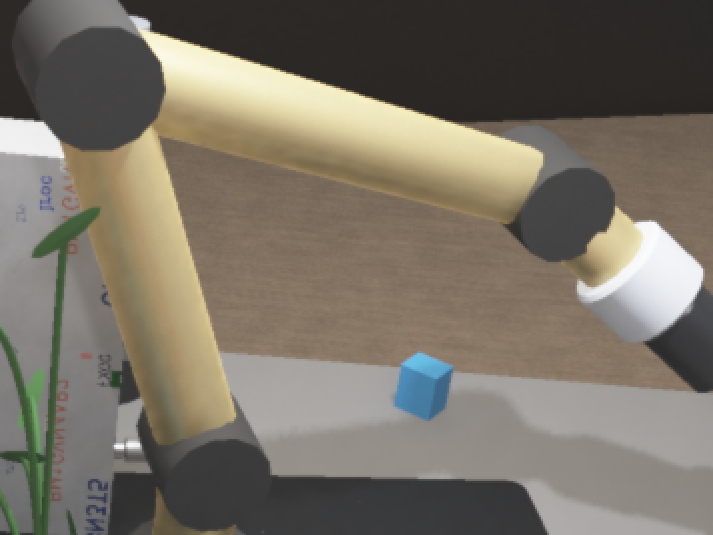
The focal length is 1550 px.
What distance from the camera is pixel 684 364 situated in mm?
1073

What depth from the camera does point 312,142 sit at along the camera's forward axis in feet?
2.945

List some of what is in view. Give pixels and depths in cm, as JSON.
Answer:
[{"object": "block", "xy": [424, 386], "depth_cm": 125.3}]

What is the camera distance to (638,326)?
1.060 metres

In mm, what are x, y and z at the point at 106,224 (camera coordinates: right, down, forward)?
(-138, -24, 848)

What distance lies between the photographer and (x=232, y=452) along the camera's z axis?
926 mm

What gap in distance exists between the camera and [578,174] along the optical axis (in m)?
1.016

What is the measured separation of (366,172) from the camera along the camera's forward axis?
0.934 m

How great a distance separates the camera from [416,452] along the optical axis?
1.216 metres

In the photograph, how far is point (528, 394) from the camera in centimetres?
132.7
